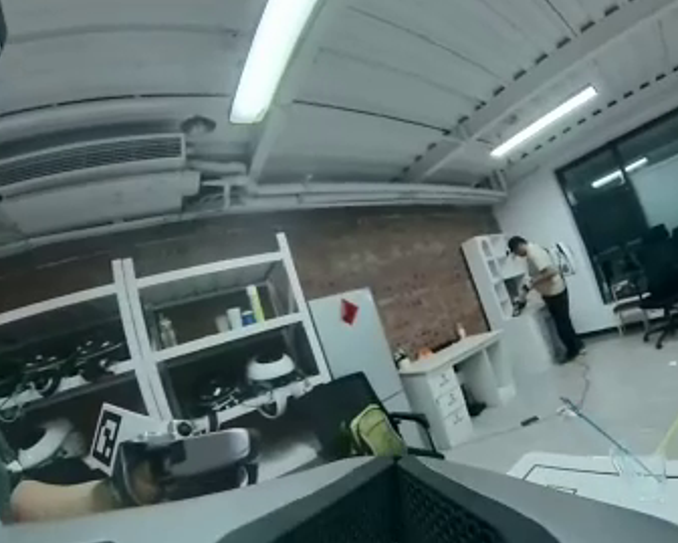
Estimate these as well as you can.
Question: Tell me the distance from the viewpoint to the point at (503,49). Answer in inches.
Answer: About 74.9 in from the camera.

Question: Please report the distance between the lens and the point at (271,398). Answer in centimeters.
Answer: Depth: 171.7 cm.

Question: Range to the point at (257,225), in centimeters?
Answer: Depth: 281.1 cm.

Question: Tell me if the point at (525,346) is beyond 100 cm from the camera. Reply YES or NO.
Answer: YES.

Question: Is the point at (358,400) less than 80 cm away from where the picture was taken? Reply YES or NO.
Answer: NO.

